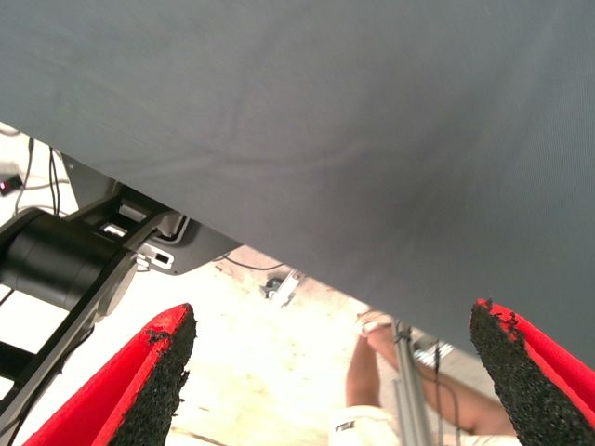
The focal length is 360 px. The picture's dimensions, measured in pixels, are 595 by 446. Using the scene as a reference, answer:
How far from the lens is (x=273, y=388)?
182.6 cm

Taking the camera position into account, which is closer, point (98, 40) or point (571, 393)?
point (571, 393)

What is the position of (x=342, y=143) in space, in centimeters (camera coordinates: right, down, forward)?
(2.9, -5.5, 26.3)

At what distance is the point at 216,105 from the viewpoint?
0.832 ft

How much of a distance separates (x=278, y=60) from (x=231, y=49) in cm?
3.2

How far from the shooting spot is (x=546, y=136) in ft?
0.820

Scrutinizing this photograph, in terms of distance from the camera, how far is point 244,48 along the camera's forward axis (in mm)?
234

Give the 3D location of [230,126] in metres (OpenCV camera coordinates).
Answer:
(-0.053, -0.067, 0.260)

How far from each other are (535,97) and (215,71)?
216 millimetres

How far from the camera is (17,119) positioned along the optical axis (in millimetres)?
263

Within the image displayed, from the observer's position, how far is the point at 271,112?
25.5 cm

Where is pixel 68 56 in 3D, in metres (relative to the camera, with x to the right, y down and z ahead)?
(-0.160, -0.111, 0.240)

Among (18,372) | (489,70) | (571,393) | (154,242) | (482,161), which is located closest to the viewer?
(571,393)

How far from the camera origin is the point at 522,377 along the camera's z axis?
76mm

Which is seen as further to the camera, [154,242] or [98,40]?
[154,242]

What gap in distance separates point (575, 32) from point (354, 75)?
0.440ft

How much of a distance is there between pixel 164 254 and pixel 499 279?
3.013ft

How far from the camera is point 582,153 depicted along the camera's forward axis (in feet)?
0.838

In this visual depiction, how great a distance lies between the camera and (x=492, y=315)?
8.7cm

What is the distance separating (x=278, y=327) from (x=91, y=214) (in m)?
1.095

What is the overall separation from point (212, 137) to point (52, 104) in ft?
0.386

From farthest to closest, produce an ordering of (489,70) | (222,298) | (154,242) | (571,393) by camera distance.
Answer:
(222,298) > (154,242) > (489,70) > (571,393)

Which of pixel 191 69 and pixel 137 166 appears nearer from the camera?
pixel 191 69
